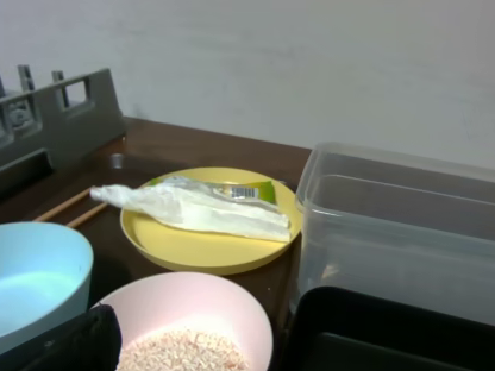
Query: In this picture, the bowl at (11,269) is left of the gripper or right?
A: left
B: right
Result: A: left
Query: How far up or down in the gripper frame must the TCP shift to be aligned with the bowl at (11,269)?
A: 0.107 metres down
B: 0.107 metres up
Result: A: 0.107 metres down
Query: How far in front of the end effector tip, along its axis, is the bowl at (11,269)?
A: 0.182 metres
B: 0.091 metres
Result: A: 0.182 metres
